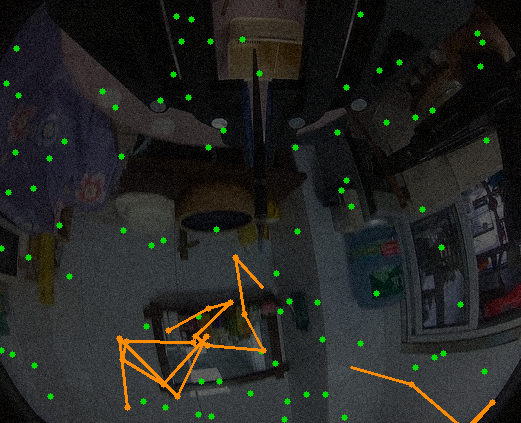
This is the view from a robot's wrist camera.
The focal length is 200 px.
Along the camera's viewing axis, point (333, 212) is 98.3cm out.
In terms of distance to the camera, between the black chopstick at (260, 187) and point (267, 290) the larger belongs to point (267, 290).
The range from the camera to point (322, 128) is 93.1cm.
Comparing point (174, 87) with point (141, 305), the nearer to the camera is point (174, 87).
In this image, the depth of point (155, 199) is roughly 59.7cm.
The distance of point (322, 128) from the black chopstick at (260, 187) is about 97.5cm.
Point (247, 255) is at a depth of 116.3cm.
